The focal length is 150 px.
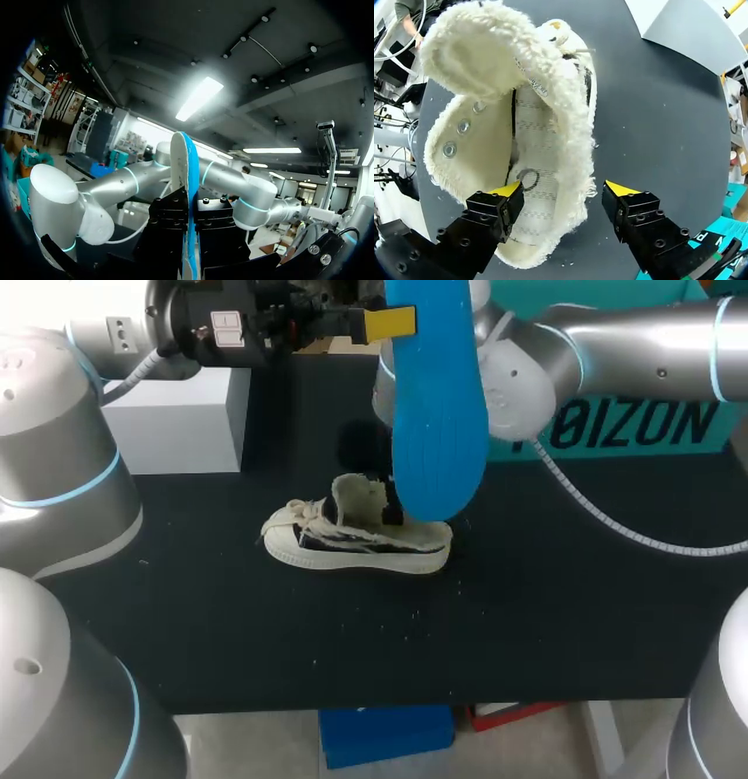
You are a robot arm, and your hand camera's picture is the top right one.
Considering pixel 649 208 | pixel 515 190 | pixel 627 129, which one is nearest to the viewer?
pixel 649 208

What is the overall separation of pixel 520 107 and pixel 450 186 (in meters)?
0.110

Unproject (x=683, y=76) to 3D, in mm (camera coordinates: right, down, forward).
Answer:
(223, -112, 176)

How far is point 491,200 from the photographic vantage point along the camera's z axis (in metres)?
0.076

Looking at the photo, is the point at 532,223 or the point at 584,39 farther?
the point at 584,39

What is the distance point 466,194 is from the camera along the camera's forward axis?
0.087m

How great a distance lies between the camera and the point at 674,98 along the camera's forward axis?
17.1 centimetres

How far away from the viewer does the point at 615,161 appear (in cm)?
16.0

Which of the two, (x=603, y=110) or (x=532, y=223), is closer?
(x=532, y=223)

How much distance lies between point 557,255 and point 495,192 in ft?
0.448

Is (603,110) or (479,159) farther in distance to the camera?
(603,110)

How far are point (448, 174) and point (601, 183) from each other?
14.9 cm

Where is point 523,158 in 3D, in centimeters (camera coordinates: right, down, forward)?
(-3.9, 1.9, 14.9)

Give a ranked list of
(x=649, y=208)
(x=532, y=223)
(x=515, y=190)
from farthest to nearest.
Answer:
(x=532, y=223) → (x=515, y=190) → (x=649, y=208)

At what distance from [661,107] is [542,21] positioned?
0.740ft

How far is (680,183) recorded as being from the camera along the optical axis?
0.525ft

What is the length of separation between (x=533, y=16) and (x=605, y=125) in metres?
0.214

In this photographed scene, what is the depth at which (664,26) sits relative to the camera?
0.432 feet

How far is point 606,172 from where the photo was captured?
159mm

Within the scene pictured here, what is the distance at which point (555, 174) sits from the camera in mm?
147

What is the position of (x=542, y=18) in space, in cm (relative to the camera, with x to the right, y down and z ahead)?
(-3.3, -19.7, 17.5)

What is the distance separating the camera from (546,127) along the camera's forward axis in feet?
0.504

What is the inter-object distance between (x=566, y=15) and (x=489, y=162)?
24.4cm
